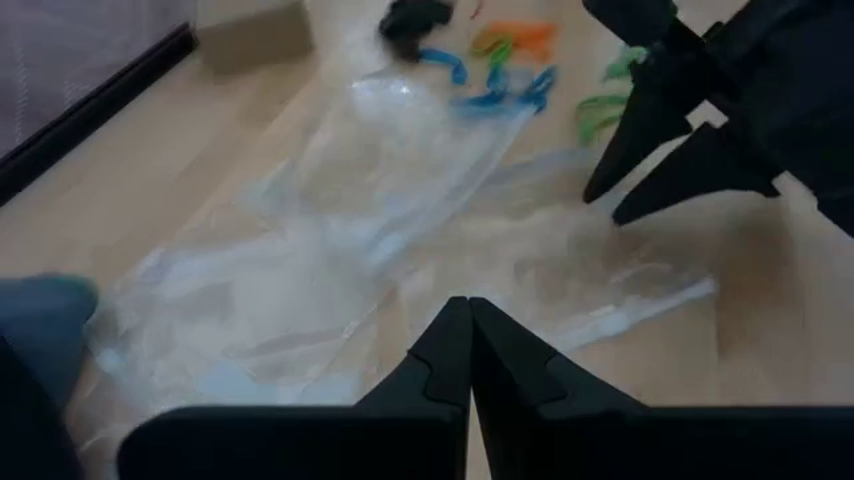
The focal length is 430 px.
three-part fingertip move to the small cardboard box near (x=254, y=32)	18.1 centimetres left / 10.6 centimetres up / 36.2 centimetres forward
